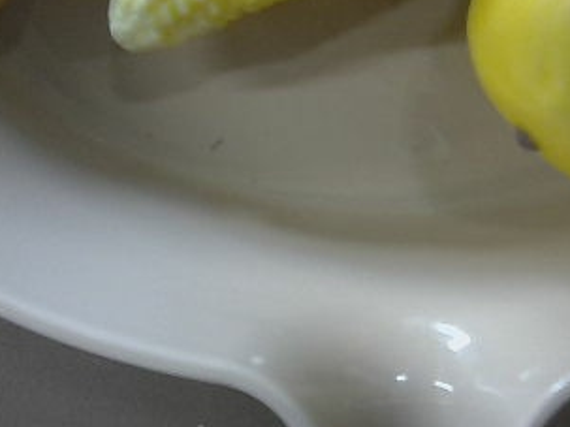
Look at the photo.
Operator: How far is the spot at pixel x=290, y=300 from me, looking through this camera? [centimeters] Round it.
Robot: 16
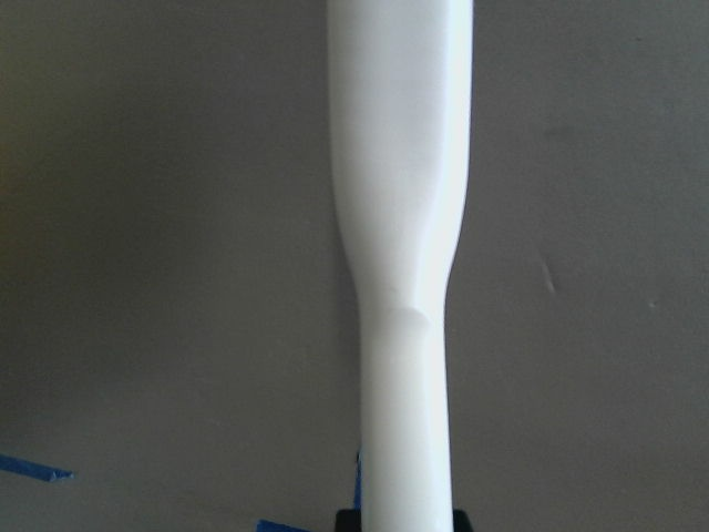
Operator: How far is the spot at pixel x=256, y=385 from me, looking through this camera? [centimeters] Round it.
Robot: 28
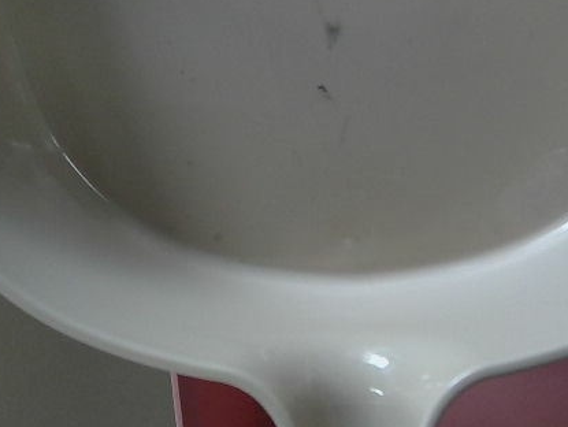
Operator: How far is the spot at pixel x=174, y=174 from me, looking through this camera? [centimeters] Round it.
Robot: 18
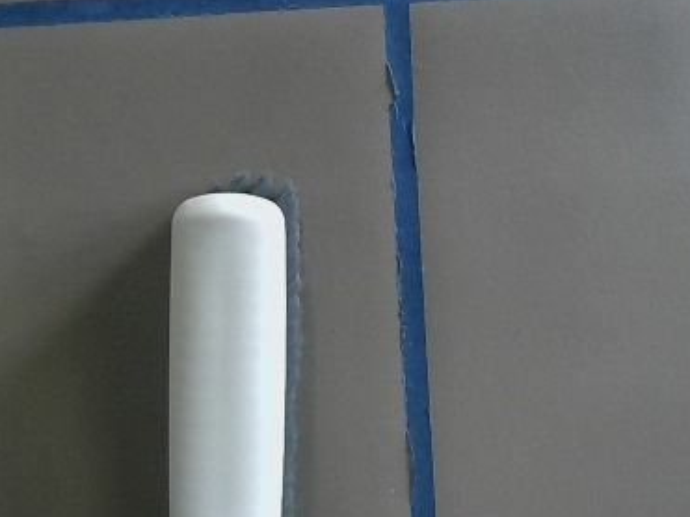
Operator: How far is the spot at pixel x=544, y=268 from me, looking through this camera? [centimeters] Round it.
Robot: 34
